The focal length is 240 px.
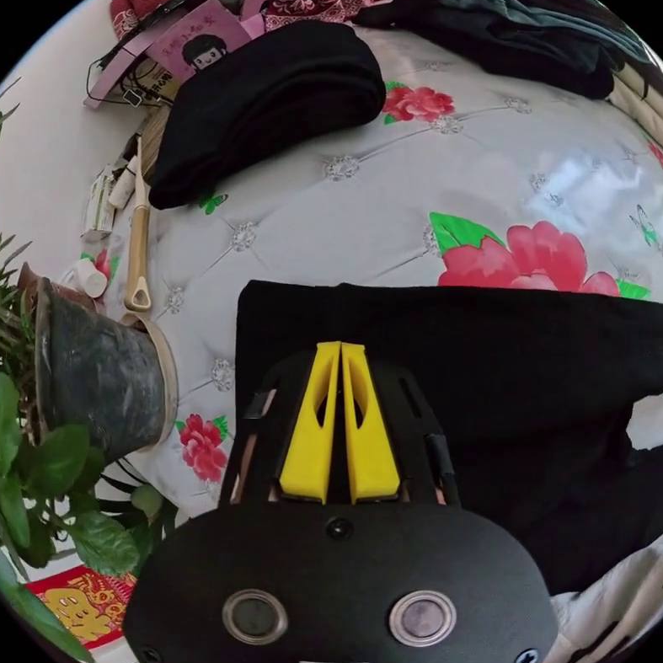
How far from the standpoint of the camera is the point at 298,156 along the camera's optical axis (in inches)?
8.52

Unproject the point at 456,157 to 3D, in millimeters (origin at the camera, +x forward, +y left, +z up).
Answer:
(165, -110, 161)

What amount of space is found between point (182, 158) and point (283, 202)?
149 millimetres

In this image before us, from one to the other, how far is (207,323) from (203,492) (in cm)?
20.7

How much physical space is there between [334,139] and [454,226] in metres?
0.158

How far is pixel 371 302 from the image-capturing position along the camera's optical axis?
0.605ft

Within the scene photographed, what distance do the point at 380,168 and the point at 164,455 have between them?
426 mm

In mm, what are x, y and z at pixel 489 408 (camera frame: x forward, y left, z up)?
(146, -117, -56)

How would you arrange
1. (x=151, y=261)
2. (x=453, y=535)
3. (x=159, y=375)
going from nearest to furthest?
(x=453, y=535) → (x=159, y=375) → (x=151, y=261)

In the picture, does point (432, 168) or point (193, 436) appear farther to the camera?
point (193, 436)

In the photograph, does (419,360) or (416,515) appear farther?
(419,360)

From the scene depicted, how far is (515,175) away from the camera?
146mm

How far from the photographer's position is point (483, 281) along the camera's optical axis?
0.506 feet

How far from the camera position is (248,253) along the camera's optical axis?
0.226 meters

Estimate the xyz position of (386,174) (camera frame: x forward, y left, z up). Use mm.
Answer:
(184, -47, 142)

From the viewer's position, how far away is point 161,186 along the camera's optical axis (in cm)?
22.1

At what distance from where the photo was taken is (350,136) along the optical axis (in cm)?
19.9

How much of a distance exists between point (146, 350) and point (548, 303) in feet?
1.293

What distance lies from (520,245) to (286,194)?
21.9 centimetres

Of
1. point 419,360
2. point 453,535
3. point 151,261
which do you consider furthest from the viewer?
point 151,261

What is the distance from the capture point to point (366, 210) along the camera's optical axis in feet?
0.617

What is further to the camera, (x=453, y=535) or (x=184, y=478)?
(x=184, y=478)

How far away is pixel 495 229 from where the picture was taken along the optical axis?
0.152 m
